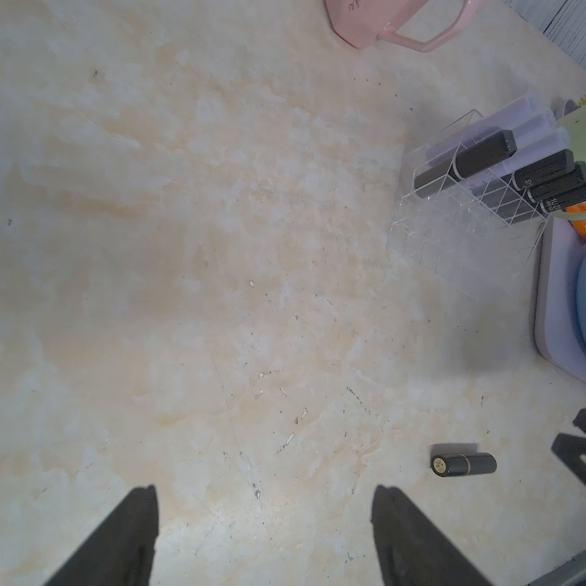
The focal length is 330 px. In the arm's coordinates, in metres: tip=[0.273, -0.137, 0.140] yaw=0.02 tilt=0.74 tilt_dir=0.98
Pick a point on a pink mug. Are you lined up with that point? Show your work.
Pink mug: pixel (366, 21)
Spot straight below the gripper: (162, 418)
Offset right in the picture: about 0.149 m
Offset up in the picture: about 0.295 m
Picture right, in the arm's axes = (cos(yaw), sin(yaw)) = (cos(0.02), sin(0.02)) = (1.000, 0.020)
Picture up, in the arm's axes = (-sin(yaw), cos(yaw)) = (-0.020, 1.000)
Move = offset right * picture right + offset up * picture up = 0.149 * (1.000, 0.020) + 0.295 * (-0.020, 1.000) = (0.143, 0.298) m
Goal = tip + move = (0.273, -0.137) + (0.143, 0.298) = (0.416, 0.161) m
Length of the move = sqrt(0.143^2 + 0.298^2) = 0.331 m
Lined up (within 0.02 m)? 0.331 >= 0.02, so no
